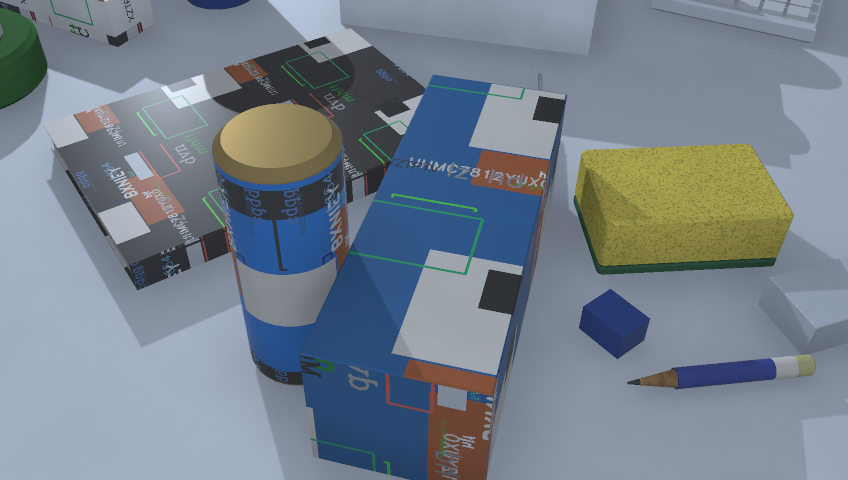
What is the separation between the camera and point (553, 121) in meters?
0.458

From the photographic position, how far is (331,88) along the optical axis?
581 millimetres

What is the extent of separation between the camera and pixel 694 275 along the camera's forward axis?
0.477 m

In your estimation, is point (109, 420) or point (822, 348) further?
point (822, 348)

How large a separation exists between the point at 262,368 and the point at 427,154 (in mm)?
136

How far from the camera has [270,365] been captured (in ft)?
1.330

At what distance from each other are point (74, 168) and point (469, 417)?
311mm

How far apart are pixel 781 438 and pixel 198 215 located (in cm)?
32.6

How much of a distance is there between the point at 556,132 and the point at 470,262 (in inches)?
4.42

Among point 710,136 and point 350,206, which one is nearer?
point 350,206

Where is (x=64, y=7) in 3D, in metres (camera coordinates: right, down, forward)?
(-0.278, -0.180, 0.655)

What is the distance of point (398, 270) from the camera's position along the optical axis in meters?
0.372

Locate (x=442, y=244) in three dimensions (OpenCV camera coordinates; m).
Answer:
(0.008, 0.002, 0.384)

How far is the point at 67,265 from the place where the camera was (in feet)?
1.563

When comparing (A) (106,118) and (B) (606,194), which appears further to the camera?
(A) (106,118)

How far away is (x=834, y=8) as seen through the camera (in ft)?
2.350

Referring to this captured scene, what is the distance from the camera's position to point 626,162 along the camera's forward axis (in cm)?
48.8
